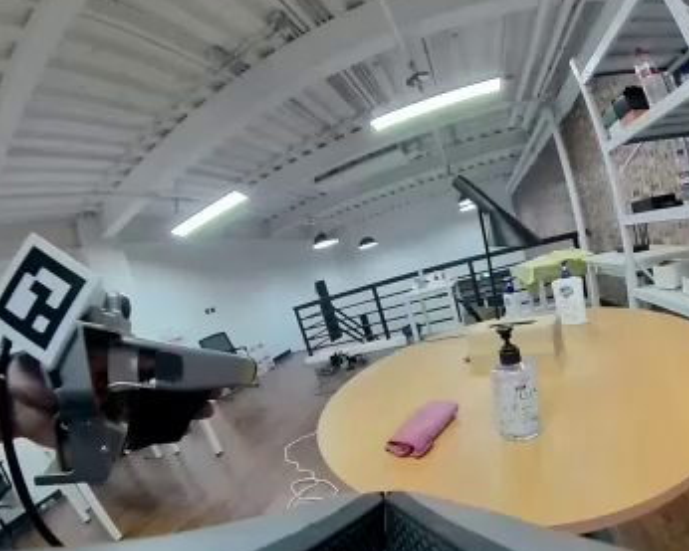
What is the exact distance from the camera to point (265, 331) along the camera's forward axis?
5357mm

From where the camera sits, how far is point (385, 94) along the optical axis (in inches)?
121.72

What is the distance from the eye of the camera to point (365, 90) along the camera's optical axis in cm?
297.5

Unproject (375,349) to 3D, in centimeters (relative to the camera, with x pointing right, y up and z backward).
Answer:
(40.1, -97.2, -389.1)

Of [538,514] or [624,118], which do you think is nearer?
[538,514]

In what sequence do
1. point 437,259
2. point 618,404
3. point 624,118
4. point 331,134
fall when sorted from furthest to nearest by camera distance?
1. point 437,259
2. point 331,134
3. point 624,118
4. point 618,404

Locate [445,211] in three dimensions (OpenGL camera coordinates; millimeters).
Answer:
(1731, 1167, -5174)

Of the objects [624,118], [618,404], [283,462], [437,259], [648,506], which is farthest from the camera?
[437,259]

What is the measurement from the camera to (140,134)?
2.547 meters

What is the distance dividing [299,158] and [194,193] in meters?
1.460

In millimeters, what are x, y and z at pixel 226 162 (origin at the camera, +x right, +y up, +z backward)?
(-1432, 1399, -3632)

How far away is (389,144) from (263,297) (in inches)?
132.94

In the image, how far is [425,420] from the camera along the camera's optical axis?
0.446 metres

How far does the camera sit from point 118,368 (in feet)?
0.689

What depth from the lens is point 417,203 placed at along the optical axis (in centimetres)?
532.3

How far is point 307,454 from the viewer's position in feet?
6.328

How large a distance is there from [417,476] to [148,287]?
4.704 meters

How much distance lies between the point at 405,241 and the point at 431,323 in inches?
83.70

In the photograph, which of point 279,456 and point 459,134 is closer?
point 279,456

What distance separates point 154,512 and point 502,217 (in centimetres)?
276.4

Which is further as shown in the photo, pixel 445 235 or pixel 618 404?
pixel 445 235

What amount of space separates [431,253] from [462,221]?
2.611 feet

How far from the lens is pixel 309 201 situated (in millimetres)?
5525
